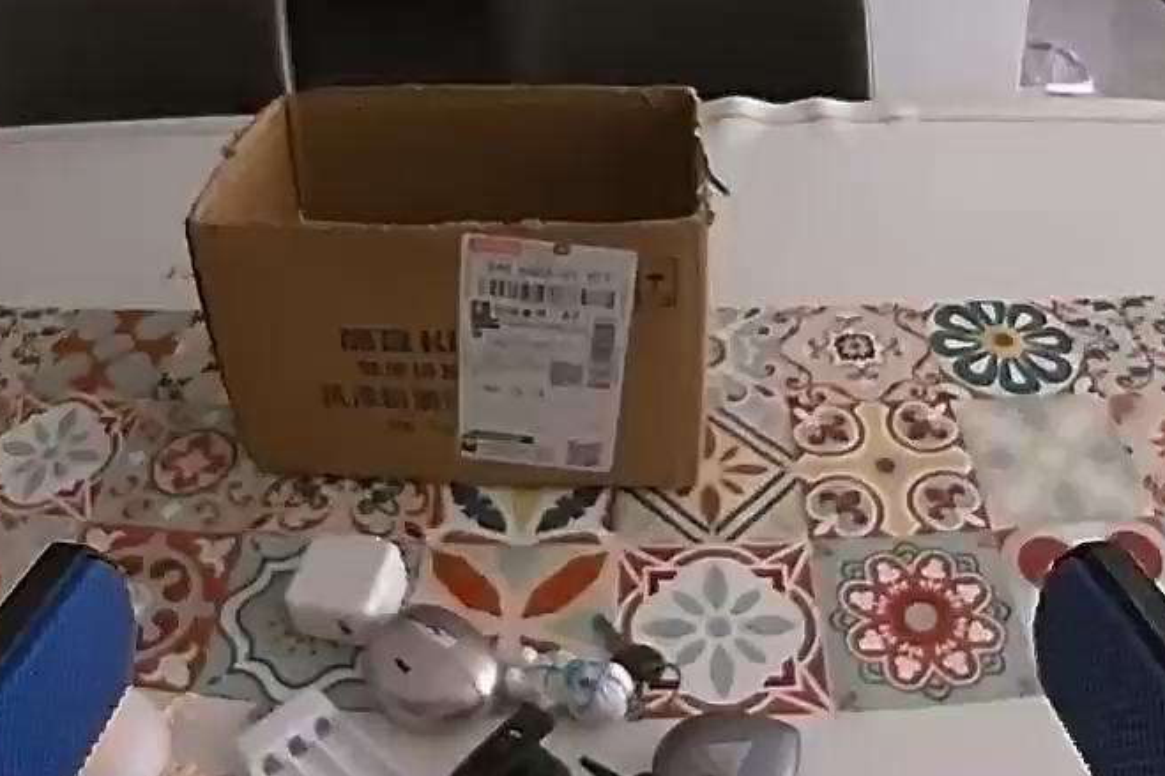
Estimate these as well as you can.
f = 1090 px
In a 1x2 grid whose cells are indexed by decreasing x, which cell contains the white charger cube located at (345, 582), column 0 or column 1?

column 1

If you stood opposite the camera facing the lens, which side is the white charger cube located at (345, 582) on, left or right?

right

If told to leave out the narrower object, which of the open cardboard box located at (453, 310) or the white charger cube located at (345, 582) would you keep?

the open cardboard box

